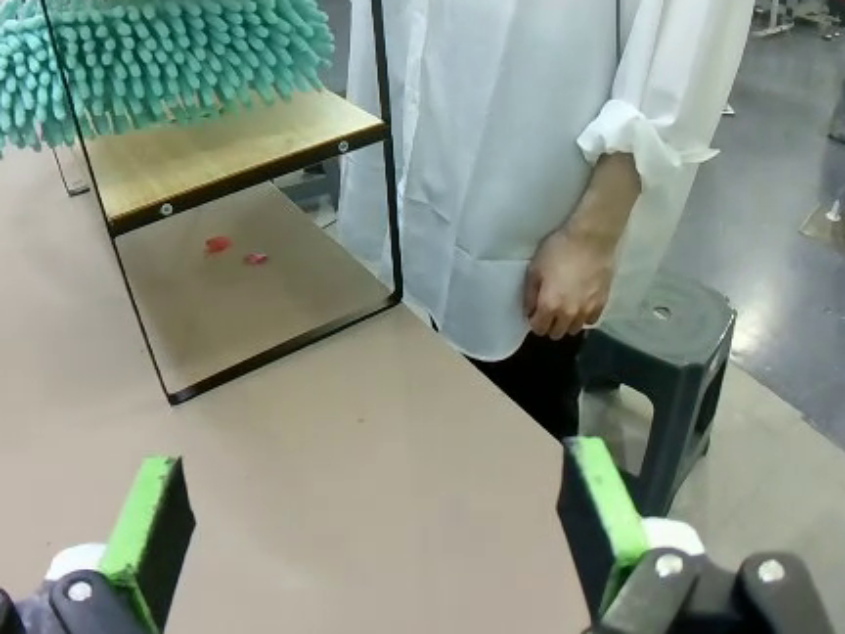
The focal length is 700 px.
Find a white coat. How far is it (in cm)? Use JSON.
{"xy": [560, 32], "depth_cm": 51.3}
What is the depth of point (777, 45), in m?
3.123
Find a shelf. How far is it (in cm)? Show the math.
Position in the image: (237, 153)
Endpoints: (99, 186), (382, 123)
Span in pixels = √((382 - 99)² + (186 - 123)²) = 290 px
True span ≈ 20.1 cm
Distance from the camera = focal length × true span / span in pixels = 700 × 20.1 / 290 = 48.5 cm
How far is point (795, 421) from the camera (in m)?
1.258
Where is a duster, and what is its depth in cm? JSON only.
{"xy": [120, 49], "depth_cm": 41.9}
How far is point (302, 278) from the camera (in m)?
0.620
